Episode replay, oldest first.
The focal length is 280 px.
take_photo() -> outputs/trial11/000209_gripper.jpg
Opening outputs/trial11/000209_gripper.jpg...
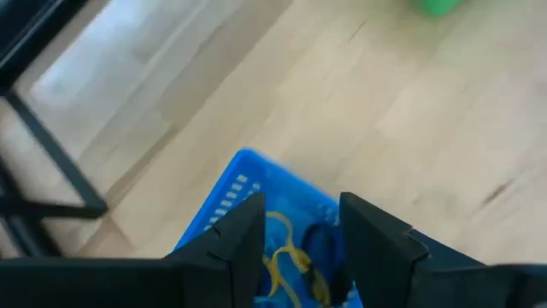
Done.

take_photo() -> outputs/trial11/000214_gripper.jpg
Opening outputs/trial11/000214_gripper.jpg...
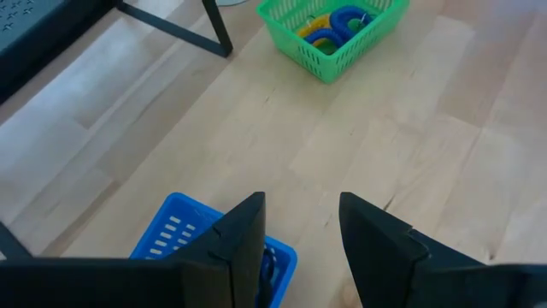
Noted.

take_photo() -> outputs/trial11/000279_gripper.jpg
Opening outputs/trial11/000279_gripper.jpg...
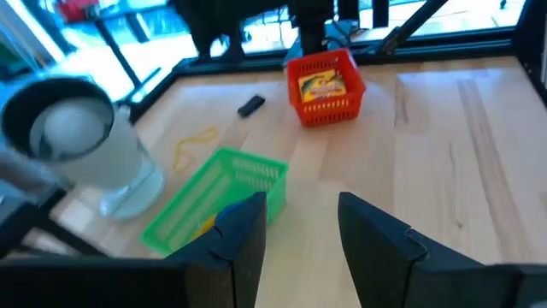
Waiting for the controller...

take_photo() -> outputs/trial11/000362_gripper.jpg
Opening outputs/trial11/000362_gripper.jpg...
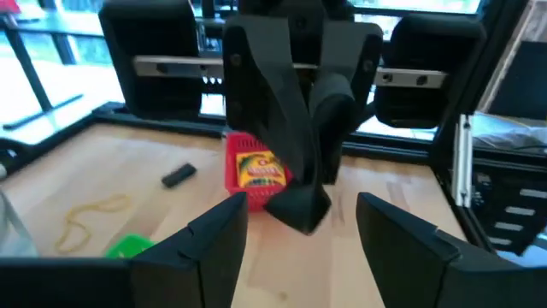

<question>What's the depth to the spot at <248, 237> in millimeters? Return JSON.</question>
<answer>{"estimate_mm": 371}</answer>
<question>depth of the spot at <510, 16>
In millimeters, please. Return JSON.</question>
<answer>{"estimate_mm": 373}</answer>
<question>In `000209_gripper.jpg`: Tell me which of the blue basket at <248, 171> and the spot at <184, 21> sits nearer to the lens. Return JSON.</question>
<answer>{"estimate": "blue basket at <248, 171>"}</answer>
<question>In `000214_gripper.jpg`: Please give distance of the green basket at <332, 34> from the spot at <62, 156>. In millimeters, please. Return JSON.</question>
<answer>{"estimate_mm": 339}</answer>
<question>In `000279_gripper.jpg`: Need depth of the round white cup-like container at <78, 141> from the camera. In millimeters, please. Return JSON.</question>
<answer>{"estimate_mm": 316}</answer>
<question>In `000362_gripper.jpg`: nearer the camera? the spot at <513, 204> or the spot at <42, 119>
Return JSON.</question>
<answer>{"estimate": "spot at <513, 204>"}</answer>
